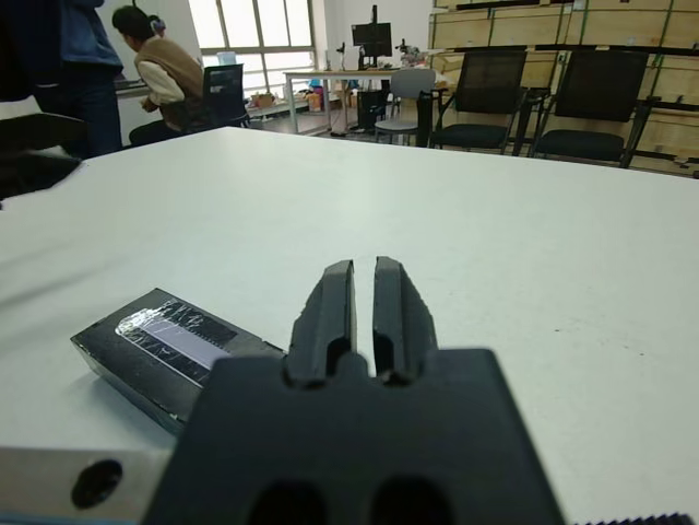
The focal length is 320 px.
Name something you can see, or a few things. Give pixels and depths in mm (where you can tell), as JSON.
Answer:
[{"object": "seated person", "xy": [164, 78]}, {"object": "box", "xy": [168, 351], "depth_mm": 180}]

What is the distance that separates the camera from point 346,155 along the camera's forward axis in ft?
1.956

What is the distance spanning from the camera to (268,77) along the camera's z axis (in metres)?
4.277

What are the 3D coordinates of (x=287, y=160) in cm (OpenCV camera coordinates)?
(-13.2, -21.7, 58.6)

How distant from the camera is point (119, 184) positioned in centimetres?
52.4

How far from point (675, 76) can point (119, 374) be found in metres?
3.057

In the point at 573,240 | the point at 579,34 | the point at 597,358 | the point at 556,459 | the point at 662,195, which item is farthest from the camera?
the point at 579,34

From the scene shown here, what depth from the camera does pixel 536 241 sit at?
0.309 metres

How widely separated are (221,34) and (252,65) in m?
0.493

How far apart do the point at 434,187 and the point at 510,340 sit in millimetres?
284

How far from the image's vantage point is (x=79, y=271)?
0.304 metres

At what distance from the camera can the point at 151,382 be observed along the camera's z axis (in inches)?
6.45

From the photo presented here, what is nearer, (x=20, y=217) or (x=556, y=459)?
(x=556, y=459)

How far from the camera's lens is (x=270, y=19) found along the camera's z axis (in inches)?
160.57

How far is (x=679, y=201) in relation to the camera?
0.369 metres

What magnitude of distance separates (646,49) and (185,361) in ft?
9.907

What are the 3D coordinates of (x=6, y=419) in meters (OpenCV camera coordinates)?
(-0.201, 0.079, 0.174)

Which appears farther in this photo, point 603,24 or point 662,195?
point 603,24
